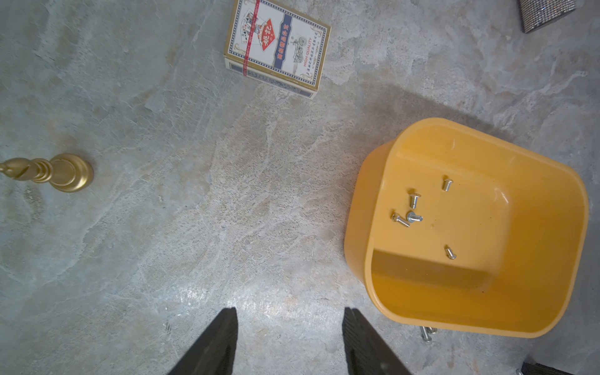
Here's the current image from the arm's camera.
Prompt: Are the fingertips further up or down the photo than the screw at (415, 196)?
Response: In the photo, the fingertips appear further down.

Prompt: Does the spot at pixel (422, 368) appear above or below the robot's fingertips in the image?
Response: The spot at pixel (422, 368) appears below the robot's fingertips in the image.

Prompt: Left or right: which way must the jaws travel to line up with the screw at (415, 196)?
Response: Easy: right.

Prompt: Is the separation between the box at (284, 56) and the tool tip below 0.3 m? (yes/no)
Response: Yes.

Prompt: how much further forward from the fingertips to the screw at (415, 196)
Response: The screw at (415, 196): 0.146 m.

